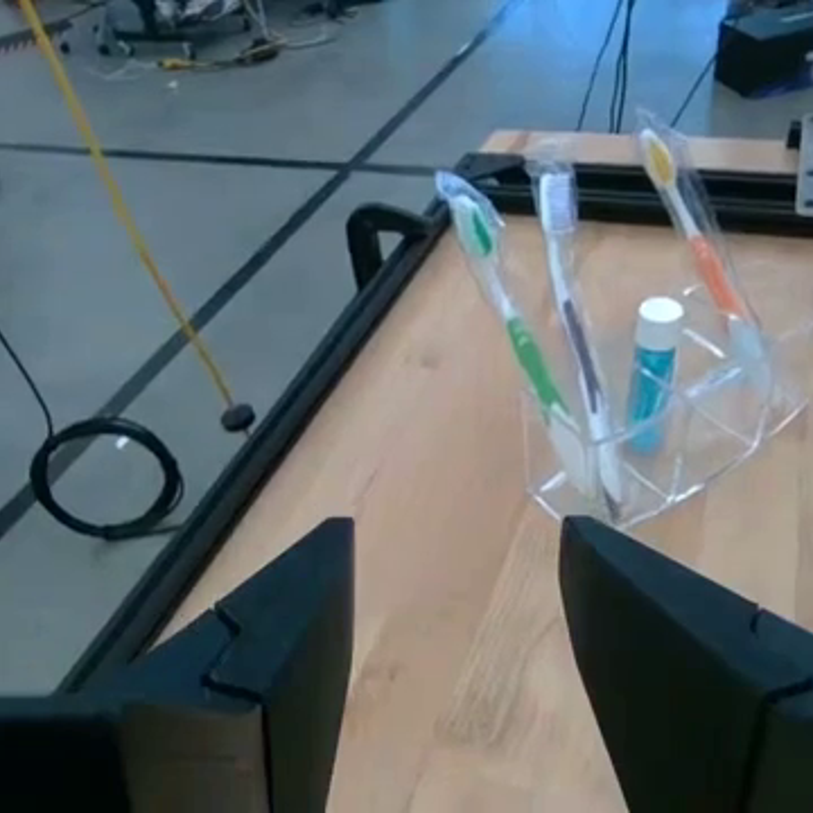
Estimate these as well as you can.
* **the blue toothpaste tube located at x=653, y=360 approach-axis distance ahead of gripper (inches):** 10.9
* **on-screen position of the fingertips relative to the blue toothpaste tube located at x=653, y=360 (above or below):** below
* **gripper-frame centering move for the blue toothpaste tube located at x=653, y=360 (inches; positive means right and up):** (5.2, -2.0)
